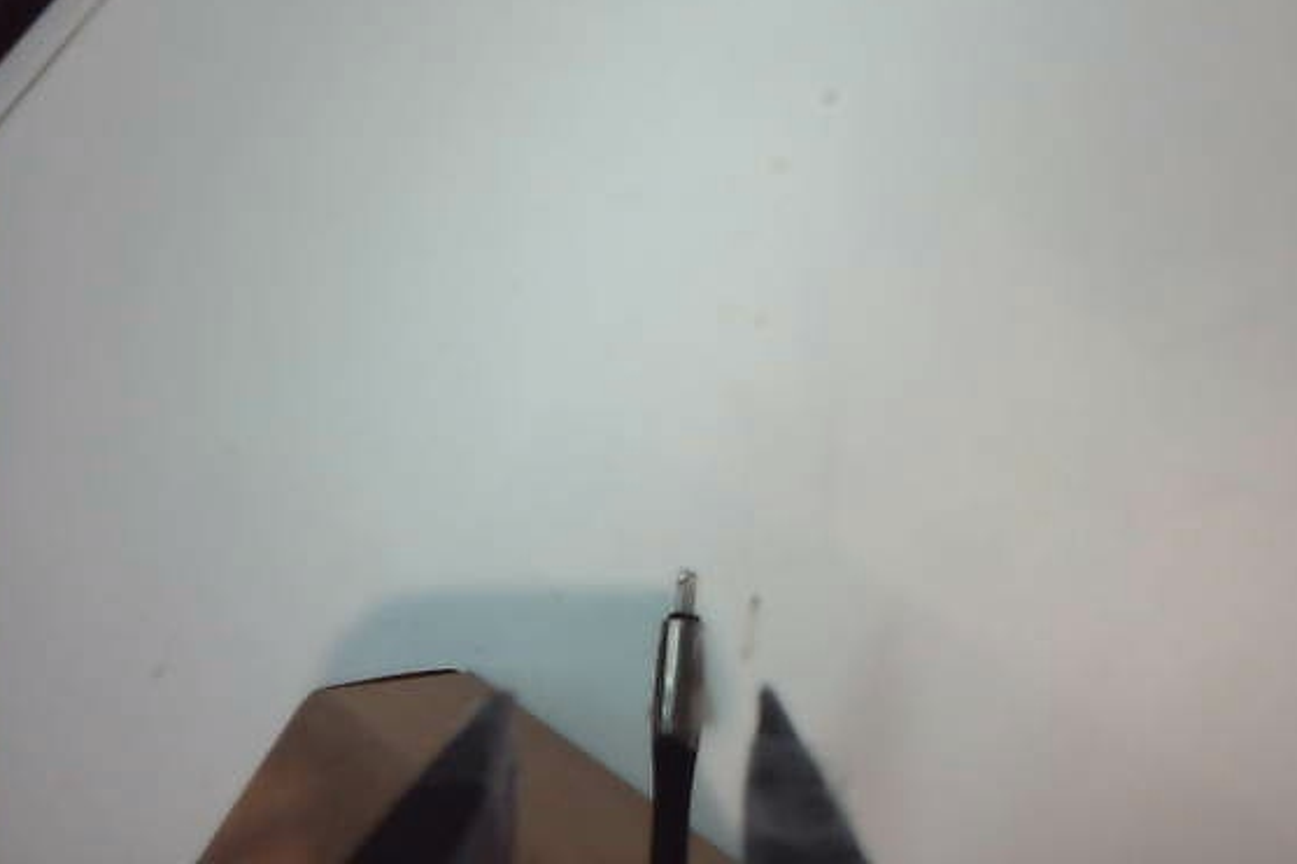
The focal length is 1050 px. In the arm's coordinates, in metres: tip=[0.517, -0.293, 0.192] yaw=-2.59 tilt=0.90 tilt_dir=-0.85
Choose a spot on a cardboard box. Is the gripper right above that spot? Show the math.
Cardboard box: at (371, 781)
Spot straight below the gripper: (826, 728)
Error right in the image ≈ -0.065 m
Error up in the image ≈ -0.009 m
Image right, in the arm's axes = (cos(yaw), sin(yaw)) = (cos(-2.59), sin(-2.59)) = (-0.852, -0.524)
Image up, in the arm's axes = (-sin(yaw), cos(yaw)) = (0.524, -0.852)
Move = error right * image right + error up * image up = -0.065 * (-0.852, -0.524) + (-0.009) * (0.524, -0.852) = (0.051, 0.042) m
New position = tip + move = (0.517, -0.293) + (0.051, 0.042) = (0.568, -0.251) m
Length of the move = sqrt(0.051^2 + 0.042^2) = 0.066 m
Lined up (within 0.02 m)? 0.066 >= 0.02, so no
